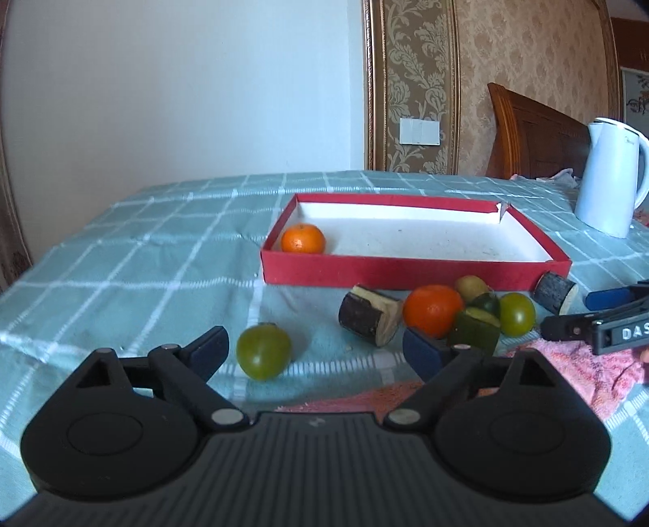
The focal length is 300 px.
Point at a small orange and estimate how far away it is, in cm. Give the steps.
Location: (303, 238)
Edge pixels: (281, 237), (325, 239)
Span in pixels = √((325 - 281)² + (239 - 237)²) = 44 px
True span ≈ 4.2 cm
Distance from the camera = focal length · true span / span in pixels = 300 · 4.2 / 44 = 28.6 cm
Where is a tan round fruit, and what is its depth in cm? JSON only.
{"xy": [471, 287], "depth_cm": 21.9}
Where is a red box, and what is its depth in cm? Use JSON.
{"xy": [406, 274], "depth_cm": 24.5}
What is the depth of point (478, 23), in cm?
84.5
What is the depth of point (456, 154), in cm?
100.4
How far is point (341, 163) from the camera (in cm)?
97.0
